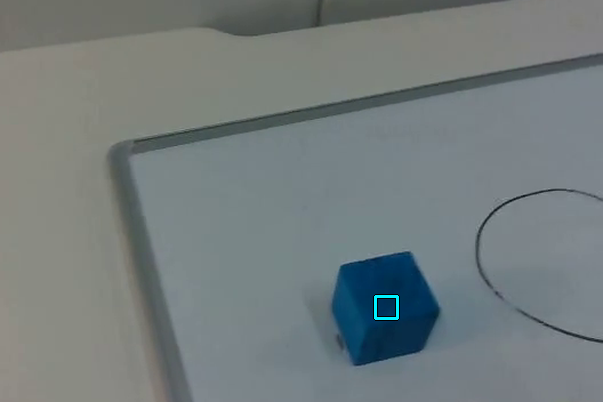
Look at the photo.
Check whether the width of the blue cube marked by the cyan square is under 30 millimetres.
no
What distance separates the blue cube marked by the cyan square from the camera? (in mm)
427 millimetres
